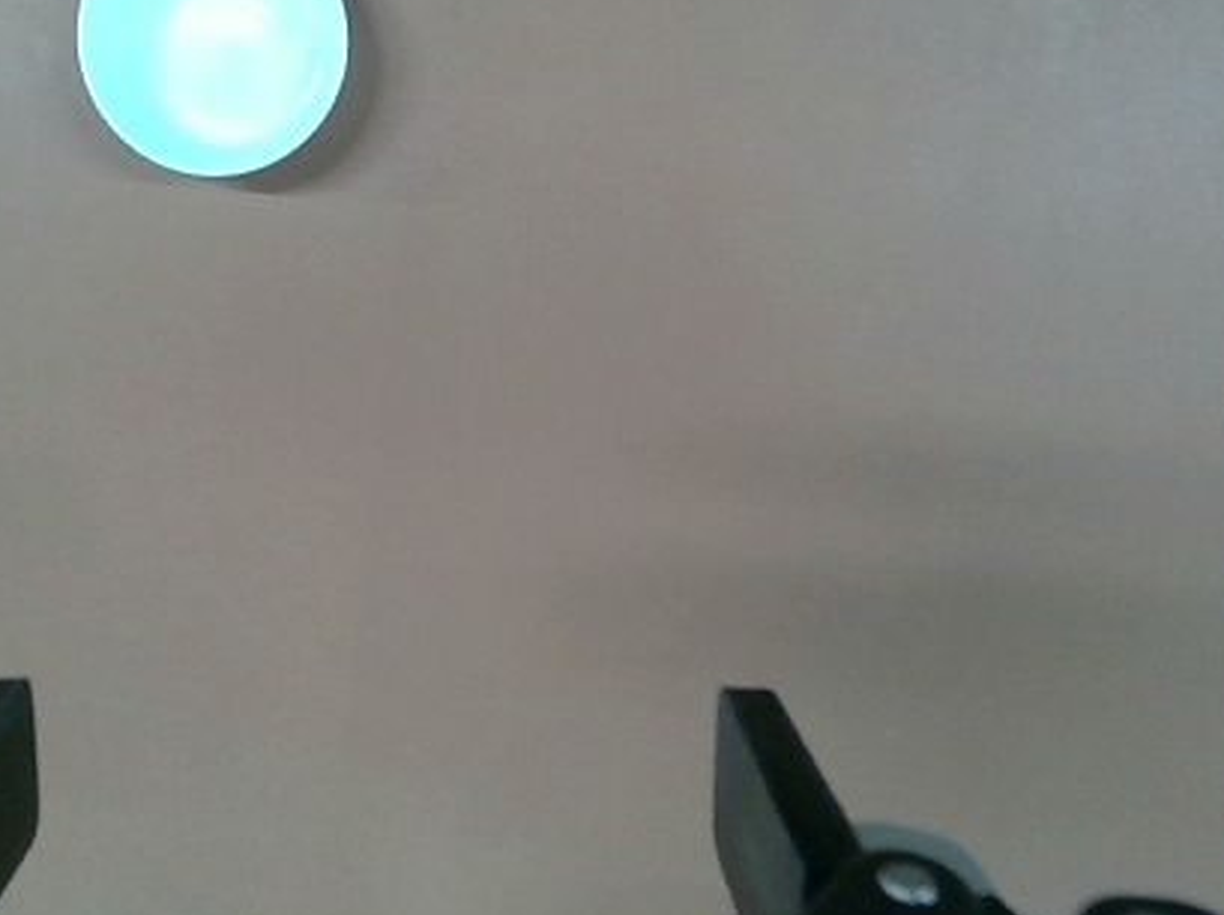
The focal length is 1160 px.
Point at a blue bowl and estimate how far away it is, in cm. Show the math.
Location: (213, 43)
Edge pixels: (79, 38), (348, 38)
Size in the image = 348 - 79 = 269 px
Actual size: about 11.9 cm
Depth = focal length * actual size / size in the image = 1160 * 11.9 / 269 = 51.3 cm
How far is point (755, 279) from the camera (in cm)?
56.1
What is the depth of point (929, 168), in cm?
55.2
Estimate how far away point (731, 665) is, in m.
0.58
